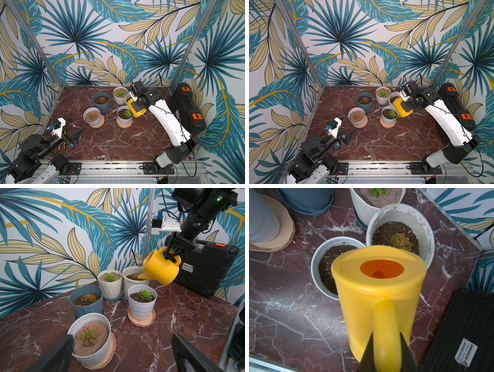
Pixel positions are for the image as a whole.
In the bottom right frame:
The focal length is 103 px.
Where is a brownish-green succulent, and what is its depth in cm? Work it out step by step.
Pixel: (400, 241)
Opposite edges: (391, 238), (412, 243)
Size in pixels = sqrt((412 - 391)**2 + (243 - 238)**2) = 22 px
Actual size ~ 5.7 cm
Depth = focal length * actual size / size in pixels = 103 * 5.7 / 22 = 26.7 cm
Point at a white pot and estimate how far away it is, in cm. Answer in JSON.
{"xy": [425, 224], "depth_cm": 25.4}
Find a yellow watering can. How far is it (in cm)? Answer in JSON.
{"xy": [379, 290], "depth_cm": 7.0}
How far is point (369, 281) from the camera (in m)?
0.076
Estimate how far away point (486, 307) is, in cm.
31.6
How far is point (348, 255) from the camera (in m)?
0.108
